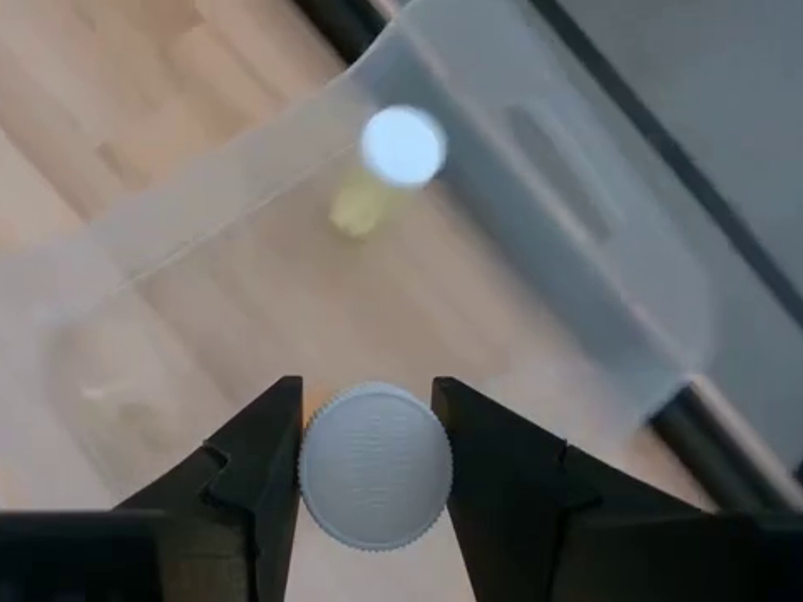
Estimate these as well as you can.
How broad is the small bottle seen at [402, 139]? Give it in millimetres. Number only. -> 22
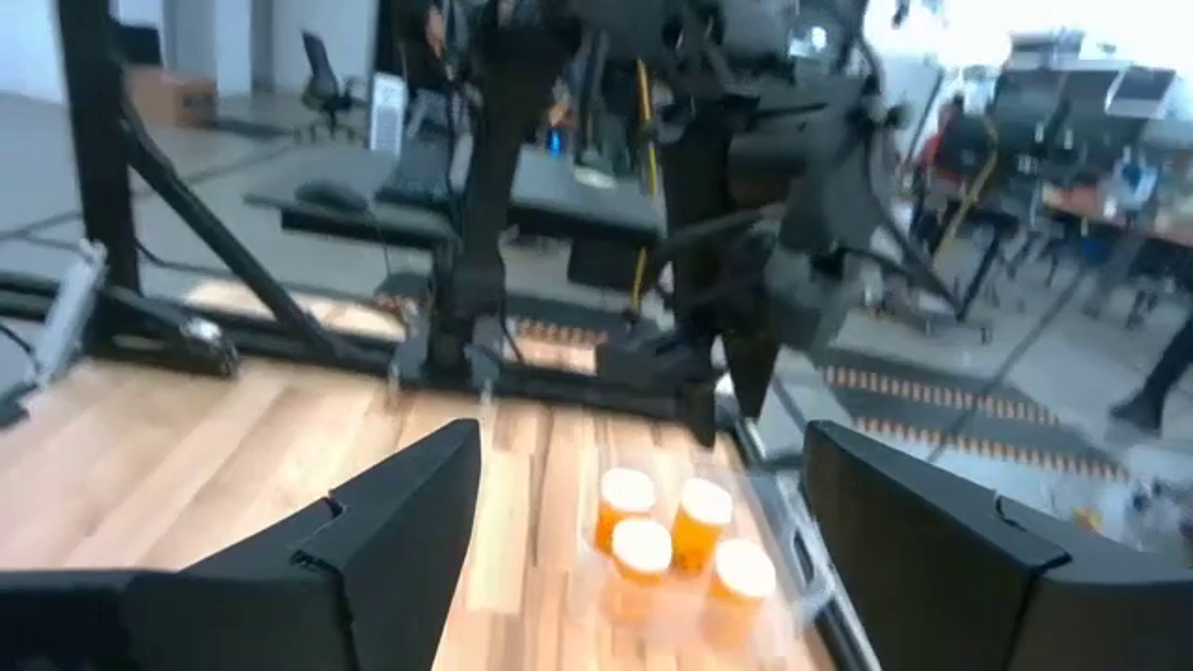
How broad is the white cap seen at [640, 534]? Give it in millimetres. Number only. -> 45
